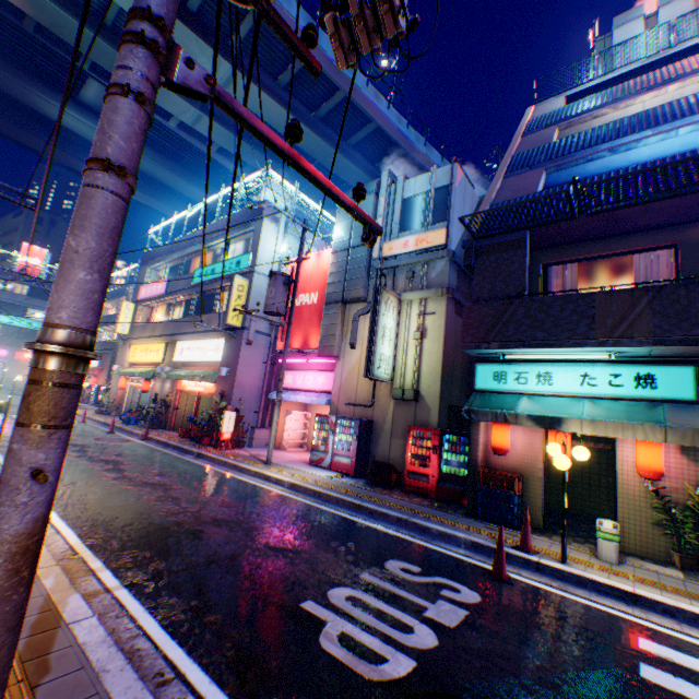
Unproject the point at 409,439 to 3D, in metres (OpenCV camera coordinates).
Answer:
(1.97, 2.98, 11.56)

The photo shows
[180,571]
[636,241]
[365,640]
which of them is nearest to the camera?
[365,640]

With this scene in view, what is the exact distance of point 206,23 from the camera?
21.3 meters

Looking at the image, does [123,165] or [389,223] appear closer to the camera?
[123,165]

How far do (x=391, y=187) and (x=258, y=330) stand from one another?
937 centimetres

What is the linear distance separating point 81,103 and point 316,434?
119 ft

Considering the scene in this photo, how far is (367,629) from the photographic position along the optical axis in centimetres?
411

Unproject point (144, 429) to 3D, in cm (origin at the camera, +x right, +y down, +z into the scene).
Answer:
(-1119, 439, 1909)

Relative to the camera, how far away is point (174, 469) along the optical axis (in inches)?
446

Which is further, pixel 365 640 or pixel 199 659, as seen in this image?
pixel 365 640

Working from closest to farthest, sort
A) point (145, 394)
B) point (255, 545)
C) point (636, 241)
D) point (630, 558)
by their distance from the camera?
point (255, 545) < point (630, 558) < point (636, 241) < point (145, 394)

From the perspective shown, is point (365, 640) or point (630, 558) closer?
point (365, 640)

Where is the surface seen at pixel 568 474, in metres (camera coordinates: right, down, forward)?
(6.98, 3.98, 11.13)

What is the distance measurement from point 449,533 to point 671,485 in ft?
15.7

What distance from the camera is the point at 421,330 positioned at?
1310 centimetres

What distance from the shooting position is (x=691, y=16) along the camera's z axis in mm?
13141

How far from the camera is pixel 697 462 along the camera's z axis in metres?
7.25

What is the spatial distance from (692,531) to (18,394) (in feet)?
175

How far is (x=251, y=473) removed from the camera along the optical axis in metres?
11.8

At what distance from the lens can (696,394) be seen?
272 inches

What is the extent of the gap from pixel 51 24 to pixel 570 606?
35.5m

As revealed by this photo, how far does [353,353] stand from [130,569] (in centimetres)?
1110

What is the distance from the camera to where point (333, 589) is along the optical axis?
4938 mm
